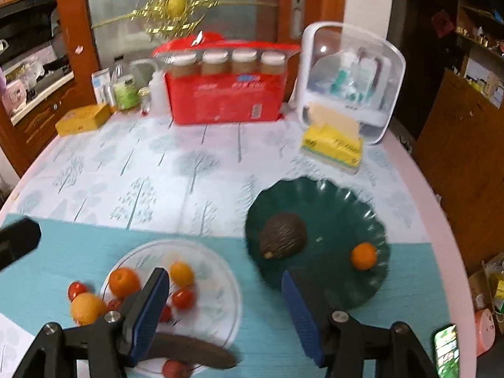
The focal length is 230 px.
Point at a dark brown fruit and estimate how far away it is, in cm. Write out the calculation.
Pixel: (284, 236)
Edge pixels: (257, 238), (307, 234)
Span in the image = sqrt((307 - 257)**2 + (238 - 234)**2) = 50 px
True span ~ 6.7 cm
Distance from the camera = focal length * true span / span in the image = 230 * 6.7 / 50 = 30.8 cm
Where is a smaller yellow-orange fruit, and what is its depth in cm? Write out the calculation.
Pixel: (181, 273)
Edge pixels: (175, 262), (188, 288)
Span in the image = sqrt((188 - 175)**2 + (288 - 262)**2) = 29 px
True span ~ 3.8 cm
Distance from the camera = focal length * true span / span in the image = 230 * 3.8 / 29 = 30.1 cm
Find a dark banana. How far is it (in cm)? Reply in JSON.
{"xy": [195, 352], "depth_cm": 21.3}
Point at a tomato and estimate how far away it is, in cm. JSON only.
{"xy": [77, 289], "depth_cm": 25.5}
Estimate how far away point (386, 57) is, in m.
0.328
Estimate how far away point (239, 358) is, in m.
0.231
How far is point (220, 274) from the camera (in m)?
0.303
